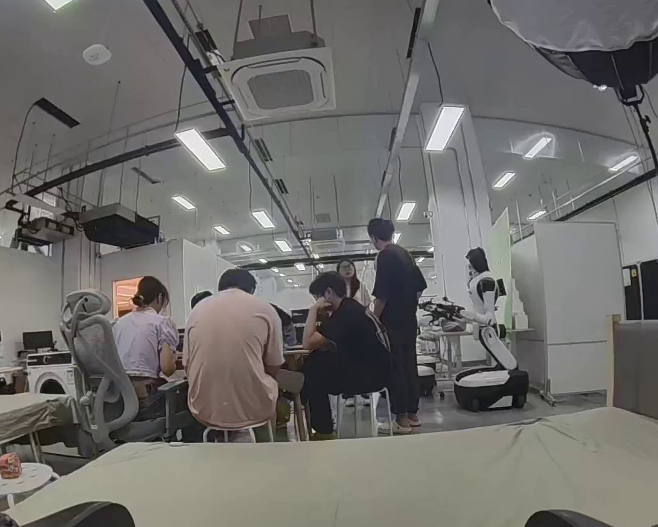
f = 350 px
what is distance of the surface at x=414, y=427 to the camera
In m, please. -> 2.53 m
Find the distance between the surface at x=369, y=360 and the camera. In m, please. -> 2.10 m
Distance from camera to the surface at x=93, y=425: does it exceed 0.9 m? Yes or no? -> Yes
